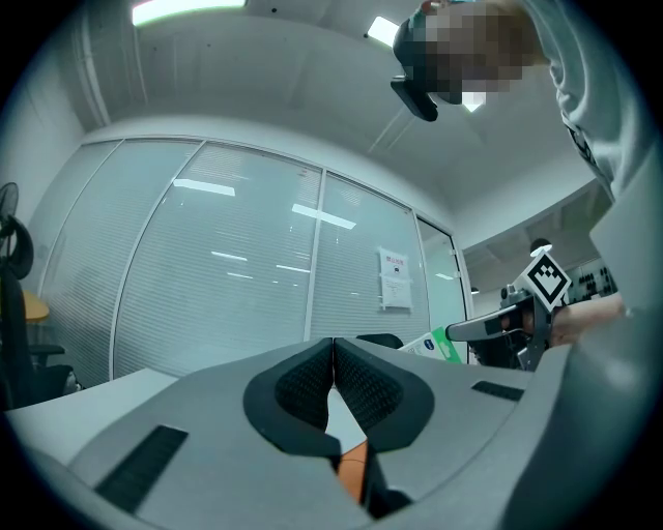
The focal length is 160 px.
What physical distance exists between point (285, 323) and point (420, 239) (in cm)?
160.3

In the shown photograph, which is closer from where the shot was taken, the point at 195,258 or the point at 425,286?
the point at 195,258

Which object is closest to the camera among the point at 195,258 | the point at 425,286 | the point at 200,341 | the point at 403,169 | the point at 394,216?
the point at 200,341

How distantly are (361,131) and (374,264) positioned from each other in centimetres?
222.6

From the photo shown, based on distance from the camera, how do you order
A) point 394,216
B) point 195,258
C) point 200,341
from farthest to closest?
point 394,216
point 195,258
point 200,341

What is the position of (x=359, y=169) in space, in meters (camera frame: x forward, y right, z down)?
(1.633, 0.320, -1.093)

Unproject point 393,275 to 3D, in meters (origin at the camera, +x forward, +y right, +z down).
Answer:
(1.278, 0.518, 0.105)

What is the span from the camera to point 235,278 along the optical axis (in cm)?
80.1

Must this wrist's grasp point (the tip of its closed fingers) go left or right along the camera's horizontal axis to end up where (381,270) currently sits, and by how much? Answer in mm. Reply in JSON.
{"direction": "right", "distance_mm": 397}

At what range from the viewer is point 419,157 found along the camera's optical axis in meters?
2.241

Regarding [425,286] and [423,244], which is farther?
[423,244]

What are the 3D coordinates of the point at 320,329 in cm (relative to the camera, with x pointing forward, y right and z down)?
(90.4, -7.1, 40.2)

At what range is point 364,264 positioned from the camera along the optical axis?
1196 mm

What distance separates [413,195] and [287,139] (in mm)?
1763

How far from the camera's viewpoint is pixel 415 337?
118.3 cm

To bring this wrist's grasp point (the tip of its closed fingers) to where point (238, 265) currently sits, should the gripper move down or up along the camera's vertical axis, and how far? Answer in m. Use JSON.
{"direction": "up", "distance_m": 0.042}

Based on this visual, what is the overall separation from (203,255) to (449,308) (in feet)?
7.765

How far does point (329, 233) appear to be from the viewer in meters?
1.161

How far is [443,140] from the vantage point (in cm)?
187.5

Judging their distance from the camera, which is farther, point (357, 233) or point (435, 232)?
point (435, 232)

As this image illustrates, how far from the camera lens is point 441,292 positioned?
5.231 feet

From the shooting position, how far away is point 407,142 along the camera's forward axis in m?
2.028

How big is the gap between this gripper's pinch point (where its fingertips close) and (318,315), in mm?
865

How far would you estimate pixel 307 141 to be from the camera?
57.30 inches

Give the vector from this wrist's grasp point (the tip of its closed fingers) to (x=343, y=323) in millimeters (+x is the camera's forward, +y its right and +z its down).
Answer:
(867, 64, 337)

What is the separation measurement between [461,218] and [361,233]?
229.1 centimetres

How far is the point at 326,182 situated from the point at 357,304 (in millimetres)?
1092
